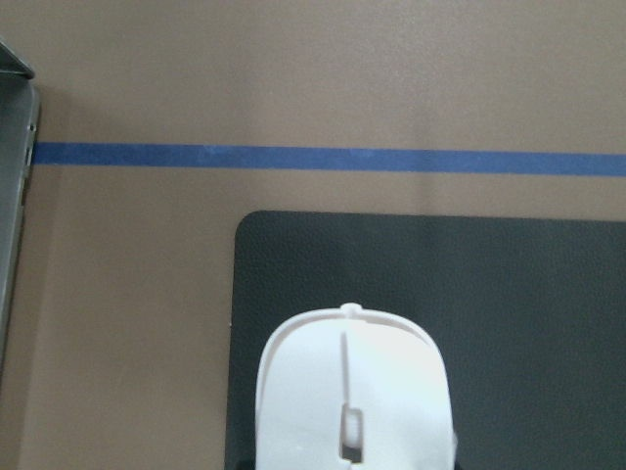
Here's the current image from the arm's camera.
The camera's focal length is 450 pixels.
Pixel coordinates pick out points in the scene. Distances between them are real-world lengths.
The segment joining the spot at [503, 69] and the spot at [81, 417] has a length of 0.228 meters.
Comparing the spot at [503, 69] and the spot at [314, 431], the more distant object is the spot at [503, 69].
The camera sees the spot at [152, 24] at a depth of 0.196 meters.
The 3D distance between the spot at [314, 431] and the spot at [493, 254] comes to 0.103 meters.
